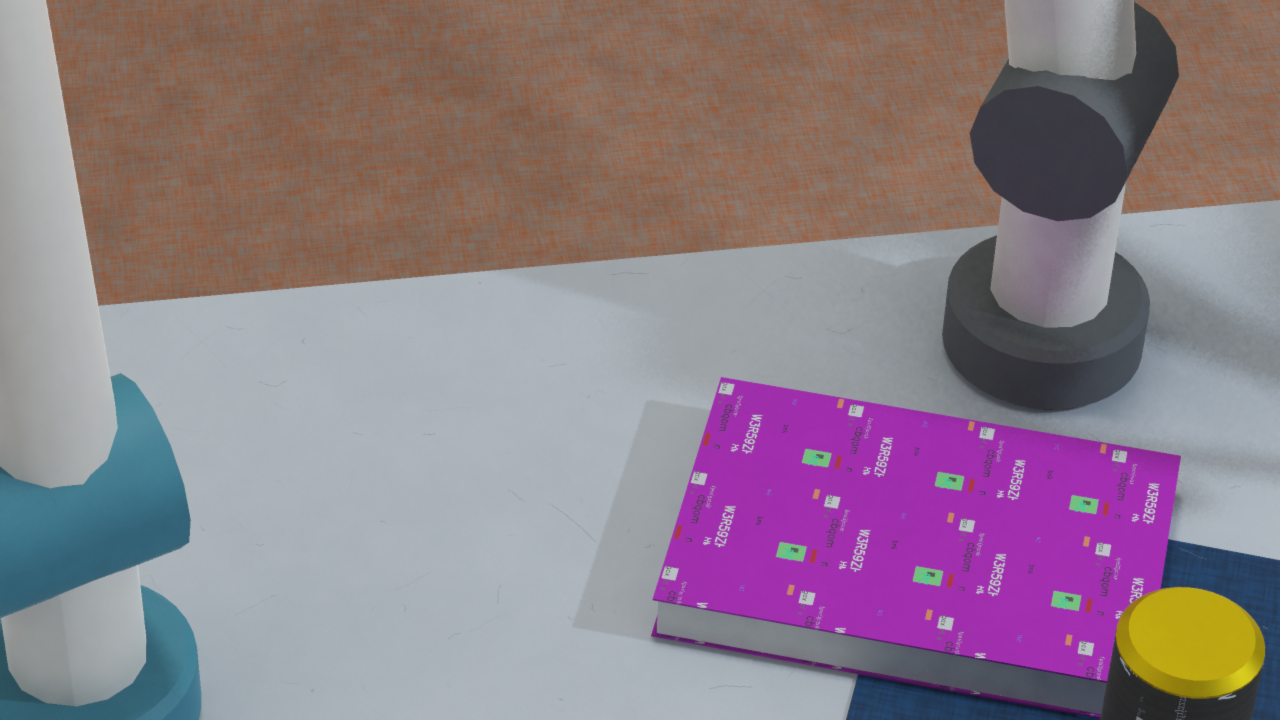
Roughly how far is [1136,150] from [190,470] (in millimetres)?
421

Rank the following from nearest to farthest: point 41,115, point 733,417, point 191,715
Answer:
point 41,115 → point 191,715 → point 733,417

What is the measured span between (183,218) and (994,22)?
0.699 m

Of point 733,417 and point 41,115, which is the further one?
point 733,417

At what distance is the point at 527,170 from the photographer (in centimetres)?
266.1

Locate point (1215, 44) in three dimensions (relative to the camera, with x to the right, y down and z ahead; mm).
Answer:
(475, -260, 2803)

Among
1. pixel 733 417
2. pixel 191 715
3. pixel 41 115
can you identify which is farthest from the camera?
pixel 733 417

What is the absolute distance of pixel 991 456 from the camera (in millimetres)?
1432

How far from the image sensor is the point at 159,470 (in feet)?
4.080

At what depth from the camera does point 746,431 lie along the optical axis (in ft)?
4.722

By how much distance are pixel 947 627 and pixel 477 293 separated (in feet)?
0.977

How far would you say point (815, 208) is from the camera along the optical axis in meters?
2.636

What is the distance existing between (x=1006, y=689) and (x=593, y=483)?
205 millimetres

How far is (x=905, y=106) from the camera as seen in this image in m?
2.732

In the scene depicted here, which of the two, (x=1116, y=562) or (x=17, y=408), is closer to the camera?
(x=17, y=408)

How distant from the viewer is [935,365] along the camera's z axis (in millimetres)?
1507

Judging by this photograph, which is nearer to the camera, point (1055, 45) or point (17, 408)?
point (17, 408)

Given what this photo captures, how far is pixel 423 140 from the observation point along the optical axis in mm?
2685

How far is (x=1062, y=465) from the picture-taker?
1429 millimetres

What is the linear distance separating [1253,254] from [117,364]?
0.521m

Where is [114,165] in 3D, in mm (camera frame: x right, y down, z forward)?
(-411, -152, 2653)

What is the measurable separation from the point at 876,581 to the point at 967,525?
5.1cm

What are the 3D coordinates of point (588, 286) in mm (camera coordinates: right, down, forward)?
(-23, -33, 1541)
